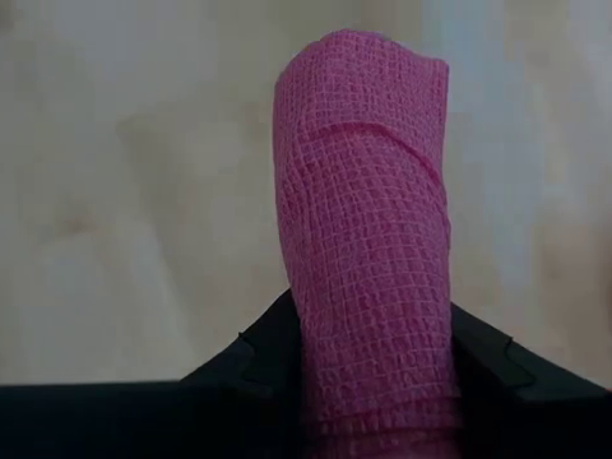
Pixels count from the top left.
**Question:** Depth-wise, which is further back, the bandage seen at (365, 191) or the surface at (268, 171)? Answer in a sentence.
**Answer:** That's the surface at (268, 171).

**Question:** Checking: how far is the surface at (281, 318) from my camera right now? A rough figure will do. Answer in a sentence.
**Answer:** It's roughly 8 cm from the lens.

**Question:** what is distance of the surface at (198, 293) to the camera
A rough figure will do. Answer in a sentence.
**Answer:** Its depth is about 30 cm.

**Question:** How big is the depth gap between the surface at (60, 73) and the surface at (86, 404)? A rough figure will do. Answer in a sentence.
**Answer:** The gap is 27 cm.

**Question:** The surface at (571, 232) is how far from the camera? A rough figure will do. Answer in a sentence.
**Answer:** The camera is 30 cm from the surface at (571, 232).

**Question:** Work out how far the surface at (182, 193) is from the camera's viewpoint. A rough figure will do. Tell me briefly.
**Answer:** About 30 cm from the camera.

